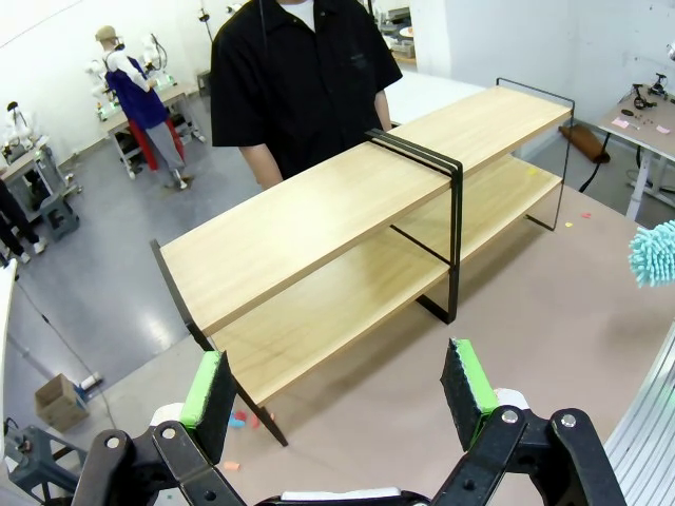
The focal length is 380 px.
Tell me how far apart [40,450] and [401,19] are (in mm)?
3620

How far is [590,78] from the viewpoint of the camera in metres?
2.600

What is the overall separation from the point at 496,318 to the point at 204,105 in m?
4.600

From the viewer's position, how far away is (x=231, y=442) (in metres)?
0.634

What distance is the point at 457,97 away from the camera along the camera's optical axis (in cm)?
160.6

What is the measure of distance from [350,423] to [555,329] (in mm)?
447

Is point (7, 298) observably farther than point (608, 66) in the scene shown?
No

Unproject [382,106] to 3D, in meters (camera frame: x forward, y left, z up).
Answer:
(0.924, -0.115, 0.388)

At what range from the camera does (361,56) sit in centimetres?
78.0

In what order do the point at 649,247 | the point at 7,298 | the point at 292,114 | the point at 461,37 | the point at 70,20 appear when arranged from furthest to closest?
the point at 70,20, the point at 461,37, the point at 7,298, the point at 292,114, the point at 649,247

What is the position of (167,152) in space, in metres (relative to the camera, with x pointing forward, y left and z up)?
(2.752, 1.346, 0.842)

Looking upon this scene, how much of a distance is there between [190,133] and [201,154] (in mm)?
615

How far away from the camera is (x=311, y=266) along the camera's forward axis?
45.1cm

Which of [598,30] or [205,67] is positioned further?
[205,67]

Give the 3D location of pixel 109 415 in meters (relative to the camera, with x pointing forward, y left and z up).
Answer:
(1.512, 1.102, -0.760)

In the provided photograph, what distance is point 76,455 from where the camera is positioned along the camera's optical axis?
1.318 metres

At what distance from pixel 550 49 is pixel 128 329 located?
3473mm

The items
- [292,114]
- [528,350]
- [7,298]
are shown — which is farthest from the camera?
[7,298]

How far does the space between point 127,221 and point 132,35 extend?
253.3 centimetres

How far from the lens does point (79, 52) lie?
328.5cm

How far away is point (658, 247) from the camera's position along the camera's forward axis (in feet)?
1.581

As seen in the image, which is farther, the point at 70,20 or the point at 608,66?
the point at 70,20

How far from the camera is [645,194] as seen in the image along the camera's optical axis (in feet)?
6.849
